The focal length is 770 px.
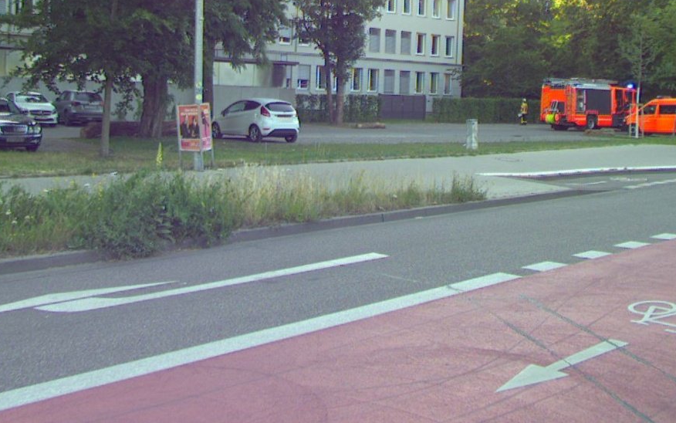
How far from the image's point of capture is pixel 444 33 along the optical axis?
2636 inches

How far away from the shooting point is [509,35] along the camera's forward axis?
201ft

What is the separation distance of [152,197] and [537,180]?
9.41 meters

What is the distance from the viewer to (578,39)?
71.5 m

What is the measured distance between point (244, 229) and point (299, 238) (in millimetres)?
657

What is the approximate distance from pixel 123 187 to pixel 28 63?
1069 cm

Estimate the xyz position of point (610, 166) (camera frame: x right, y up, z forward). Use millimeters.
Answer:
(6754, 1158, 20149)

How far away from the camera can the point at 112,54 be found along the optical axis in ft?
51.0

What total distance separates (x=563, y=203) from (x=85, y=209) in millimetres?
8063

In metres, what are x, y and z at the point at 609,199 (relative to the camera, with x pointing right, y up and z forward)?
(4.63, 0.24, 13.91)

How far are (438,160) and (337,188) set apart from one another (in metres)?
7.96

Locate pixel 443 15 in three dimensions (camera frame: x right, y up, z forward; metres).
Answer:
(9.12, 16.37, 66.67)

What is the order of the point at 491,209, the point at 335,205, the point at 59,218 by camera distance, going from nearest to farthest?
the point at 59,218 < the point at 335,205 < the point at 491,209

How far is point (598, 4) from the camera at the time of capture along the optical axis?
66.4m

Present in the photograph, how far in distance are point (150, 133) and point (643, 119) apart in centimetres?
2808

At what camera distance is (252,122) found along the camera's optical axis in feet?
83.4

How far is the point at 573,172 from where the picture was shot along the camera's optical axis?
18.9 meters

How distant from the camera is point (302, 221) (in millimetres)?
9790

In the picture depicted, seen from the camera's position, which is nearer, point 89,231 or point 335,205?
point 89,231

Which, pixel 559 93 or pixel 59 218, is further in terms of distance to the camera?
pixel 559 93

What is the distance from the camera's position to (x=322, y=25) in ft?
140

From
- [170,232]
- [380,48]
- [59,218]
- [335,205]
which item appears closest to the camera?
[59,218]

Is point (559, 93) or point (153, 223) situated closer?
point (153, 223)
